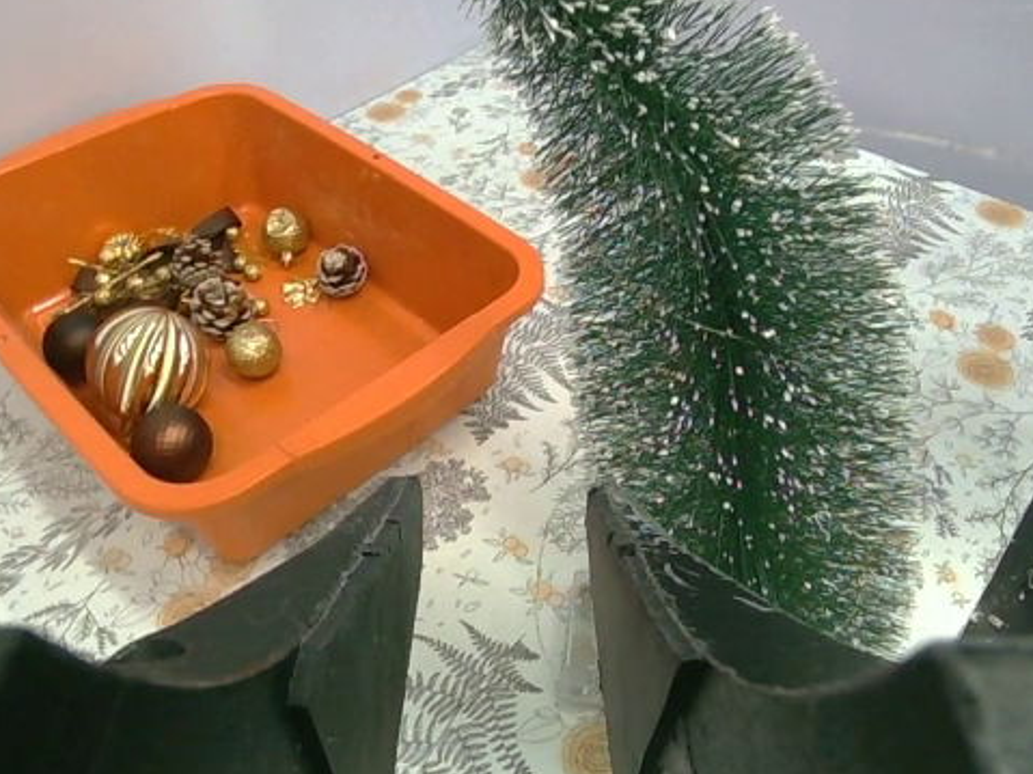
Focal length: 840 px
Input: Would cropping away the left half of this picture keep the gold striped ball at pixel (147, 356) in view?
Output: no
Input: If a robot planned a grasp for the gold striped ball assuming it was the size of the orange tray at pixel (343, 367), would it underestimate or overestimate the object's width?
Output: overestimate
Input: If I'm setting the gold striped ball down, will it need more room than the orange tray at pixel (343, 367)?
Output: no
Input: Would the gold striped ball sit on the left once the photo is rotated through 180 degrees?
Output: no
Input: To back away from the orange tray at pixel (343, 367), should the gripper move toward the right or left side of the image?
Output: right
